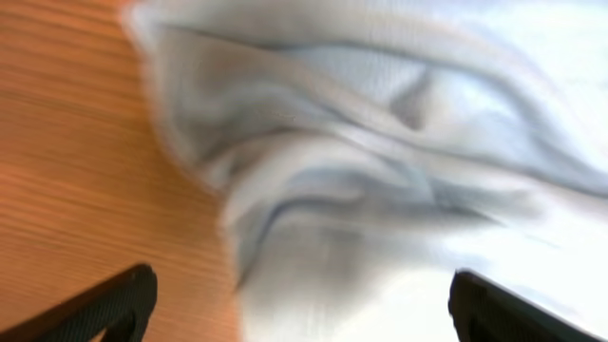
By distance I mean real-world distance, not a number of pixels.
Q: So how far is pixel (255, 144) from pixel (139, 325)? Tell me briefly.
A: Just about 9.3 centimeters.
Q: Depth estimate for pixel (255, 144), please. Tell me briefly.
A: Around 15.6 centimeters.
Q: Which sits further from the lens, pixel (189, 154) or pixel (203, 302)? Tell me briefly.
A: pixel (203, 302)
